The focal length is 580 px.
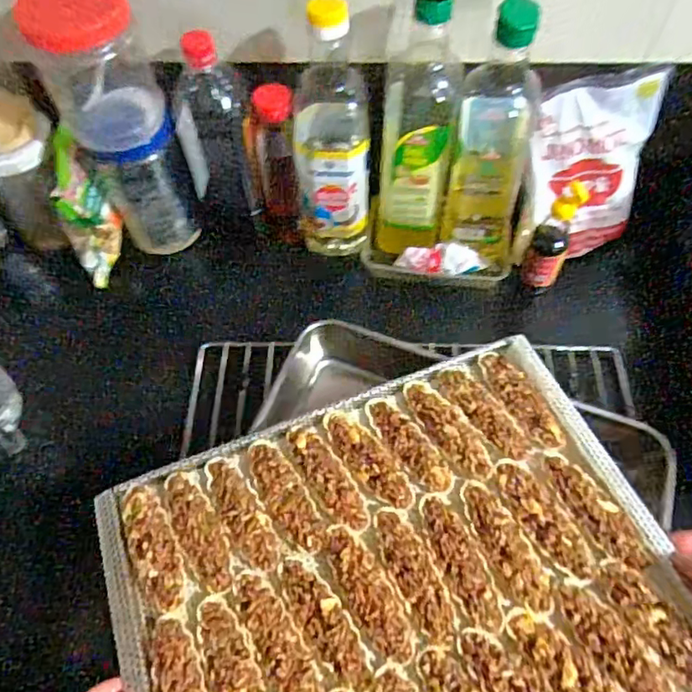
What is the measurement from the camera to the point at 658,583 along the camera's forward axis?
1.371 ft

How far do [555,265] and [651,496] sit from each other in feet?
0.86

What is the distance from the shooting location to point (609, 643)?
0.39 metres

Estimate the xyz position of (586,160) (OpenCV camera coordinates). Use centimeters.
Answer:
(26.6, -20.5, 64.5)

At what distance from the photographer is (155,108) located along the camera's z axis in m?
0.58

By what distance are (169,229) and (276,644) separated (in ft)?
1.59

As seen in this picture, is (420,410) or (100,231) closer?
(420,410)

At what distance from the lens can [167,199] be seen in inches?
25.89

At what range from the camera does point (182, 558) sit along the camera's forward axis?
44.3cm

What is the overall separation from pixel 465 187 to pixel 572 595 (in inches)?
16.41

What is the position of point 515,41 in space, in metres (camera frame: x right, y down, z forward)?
(0.141, -0.254, 0.487)

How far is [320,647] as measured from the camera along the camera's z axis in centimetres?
40.6

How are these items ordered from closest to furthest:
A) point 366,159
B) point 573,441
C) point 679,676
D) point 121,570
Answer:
point 679,676 → point 121,570 → point 573,441 → point 366,159

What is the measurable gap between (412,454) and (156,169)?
15.93 inches

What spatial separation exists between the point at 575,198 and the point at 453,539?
34.3cm

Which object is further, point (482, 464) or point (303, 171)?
point (303, 171)

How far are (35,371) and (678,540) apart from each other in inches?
29.69

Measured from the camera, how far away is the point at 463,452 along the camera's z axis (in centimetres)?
47.3

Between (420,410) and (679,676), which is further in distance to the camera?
(420,410)

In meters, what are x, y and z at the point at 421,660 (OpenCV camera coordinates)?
(0.052, 0.216, 0.402)

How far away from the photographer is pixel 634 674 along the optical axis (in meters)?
0.38

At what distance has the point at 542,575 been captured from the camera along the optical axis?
1.407 feet

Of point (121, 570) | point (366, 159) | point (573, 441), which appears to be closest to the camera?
point (121, 570)
